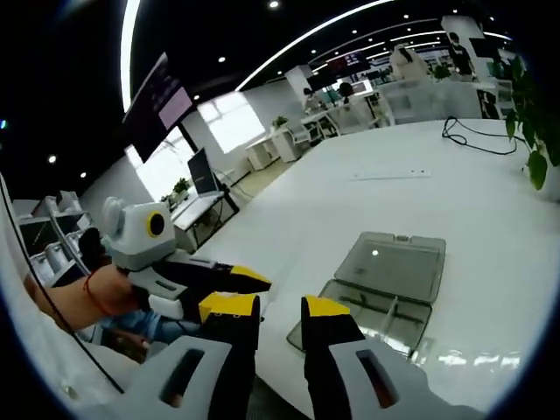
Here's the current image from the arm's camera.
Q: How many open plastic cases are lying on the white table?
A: There is one open plastic case on the table.
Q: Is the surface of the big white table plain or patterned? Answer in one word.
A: Plain
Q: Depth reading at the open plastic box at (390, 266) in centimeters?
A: 24.0
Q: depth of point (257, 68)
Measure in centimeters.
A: 394.1
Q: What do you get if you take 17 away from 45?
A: 28
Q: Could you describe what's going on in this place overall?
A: This is a wide, fisheye view of a bright office with a dark ceiling, strip lights and several people in the background. In front, black gripper fingers with yellow tips reach over a white table where a see-through grey case lies open. At the left, someone's arm with a red band at the wrist is beside another gripper-like device.
